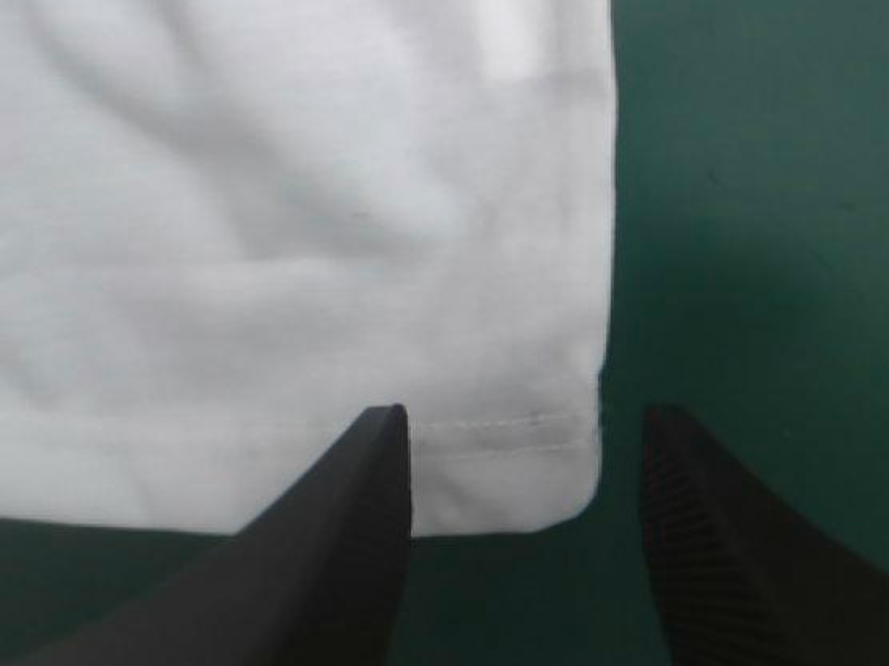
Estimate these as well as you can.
In order to align with the T-shirt seen at 322,197, should the arm translate left or right? left
Compute the x-y correction (end-effector frame, no approach) needed to point the gripper at the small white label seen at 512,21. (Unit: cm) Number only. Use signs: + is left and down. (0.1, -6.3)
fingertips to the T-shirt seen at 322,197, forward component along the gripper's axis only, in cm? Number only. 3.4
What is the vertical displacement of the T-shirt seen at 322,197 from the gripper axis in the tool frame, in cm? Number only. Positive means down. -3.3
Along the line the hand is pointing, how far ahead of the fingertips does the small white label seen at 512,21 lie, in cm? Number only. 4.1
